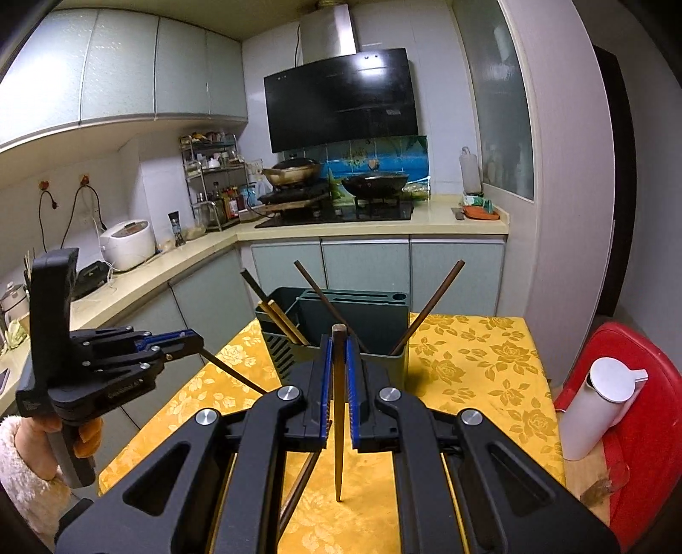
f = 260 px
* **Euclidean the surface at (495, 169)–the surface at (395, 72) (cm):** 71.4
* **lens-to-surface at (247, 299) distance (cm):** 133.3
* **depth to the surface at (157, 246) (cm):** 111.4
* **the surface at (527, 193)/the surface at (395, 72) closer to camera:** surface at (527, 193)
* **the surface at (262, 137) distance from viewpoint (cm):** 151.1
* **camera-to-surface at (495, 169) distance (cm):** 96.1
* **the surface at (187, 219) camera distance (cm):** 131.7
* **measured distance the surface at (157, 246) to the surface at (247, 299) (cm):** 57.6
